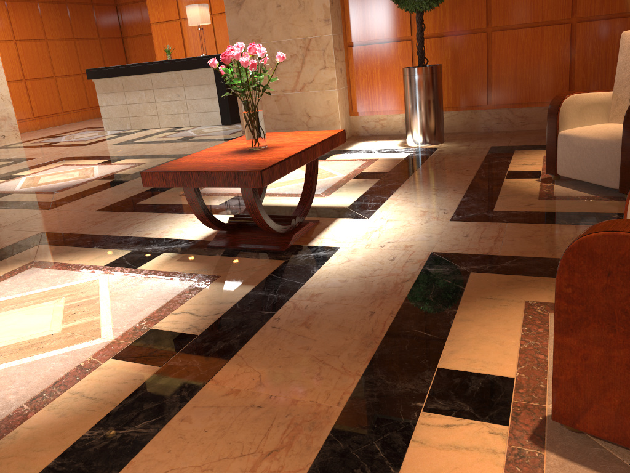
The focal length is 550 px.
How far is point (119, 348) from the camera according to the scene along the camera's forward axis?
2.16 meters

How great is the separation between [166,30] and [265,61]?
31.3ft

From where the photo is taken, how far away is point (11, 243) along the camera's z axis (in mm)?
3726

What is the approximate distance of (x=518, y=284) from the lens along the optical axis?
7.67 feet

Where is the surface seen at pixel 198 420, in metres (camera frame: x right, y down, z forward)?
(-0.36, 0.63, 1.67)

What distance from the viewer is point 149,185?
285 centimetres

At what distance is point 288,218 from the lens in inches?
127

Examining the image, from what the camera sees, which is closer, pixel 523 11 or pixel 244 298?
pixel 244 298

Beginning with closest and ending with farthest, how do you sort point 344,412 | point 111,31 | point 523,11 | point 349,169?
1. point 344,412
2. point 349,169
3. point 523,11
4. point 111,31

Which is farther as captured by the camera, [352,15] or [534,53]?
[352,15]

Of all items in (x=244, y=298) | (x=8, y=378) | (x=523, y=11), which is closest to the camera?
(x=8, y=378)

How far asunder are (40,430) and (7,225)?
298 cm

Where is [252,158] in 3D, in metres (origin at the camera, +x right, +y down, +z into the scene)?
(-0.33, -0.30, 2.88)

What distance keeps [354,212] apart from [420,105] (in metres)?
2.30

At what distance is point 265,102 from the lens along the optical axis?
6605mm

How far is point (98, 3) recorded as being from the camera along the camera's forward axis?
13399 mm

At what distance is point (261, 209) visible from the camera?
9.43 feet

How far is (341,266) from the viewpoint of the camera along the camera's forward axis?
8.98 feet

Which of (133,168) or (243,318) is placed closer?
(243,318)

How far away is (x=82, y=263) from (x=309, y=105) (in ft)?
12.5

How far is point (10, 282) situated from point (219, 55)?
21.2 feet

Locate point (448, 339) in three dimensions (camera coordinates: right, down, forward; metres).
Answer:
(0.49, 0.45, 1.98)

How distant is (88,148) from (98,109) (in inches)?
236
